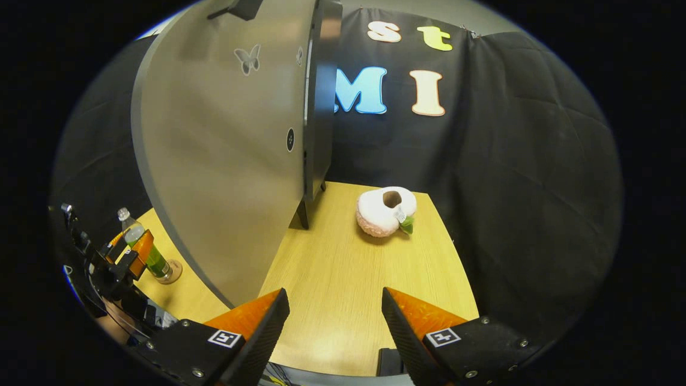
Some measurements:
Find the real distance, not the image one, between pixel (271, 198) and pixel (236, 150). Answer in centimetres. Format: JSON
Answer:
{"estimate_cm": 10.7}
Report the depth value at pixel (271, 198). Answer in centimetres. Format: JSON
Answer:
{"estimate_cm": 23.9}
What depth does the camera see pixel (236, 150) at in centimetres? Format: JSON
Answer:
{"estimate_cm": 14.5}
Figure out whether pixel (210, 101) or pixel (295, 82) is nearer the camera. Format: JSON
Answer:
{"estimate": "pixel (210, 101)"}
